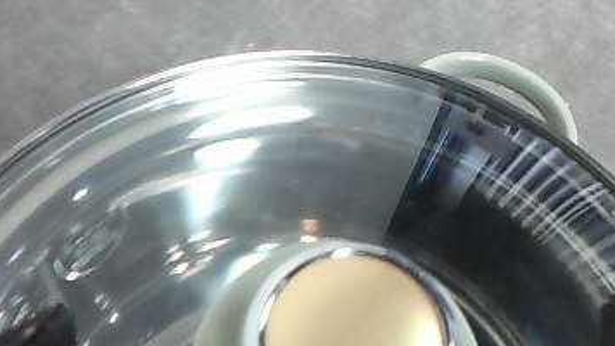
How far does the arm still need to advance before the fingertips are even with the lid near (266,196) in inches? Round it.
6 inches
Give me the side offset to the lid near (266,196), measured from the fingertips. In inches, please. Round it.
Left: 1 inch
